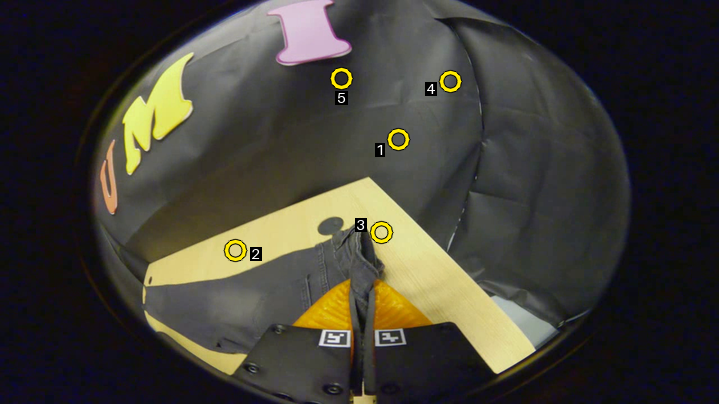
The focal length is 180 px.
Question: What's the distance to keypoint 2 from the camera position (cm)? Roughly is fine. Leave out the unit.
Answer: 35

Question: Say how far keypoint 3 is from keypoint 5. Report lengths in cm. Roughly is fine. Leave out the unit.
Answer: 38

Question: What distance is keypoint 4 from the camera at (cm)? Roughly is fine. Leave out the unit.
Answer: 34

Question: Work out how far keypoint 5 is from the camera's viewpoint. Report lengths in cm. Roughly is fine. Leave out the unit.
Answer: 30

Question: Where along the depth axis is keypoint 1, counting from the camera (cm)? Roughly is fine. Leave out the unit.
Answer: 44

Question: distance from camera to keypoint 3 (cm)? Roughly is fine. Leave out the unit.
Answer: 32

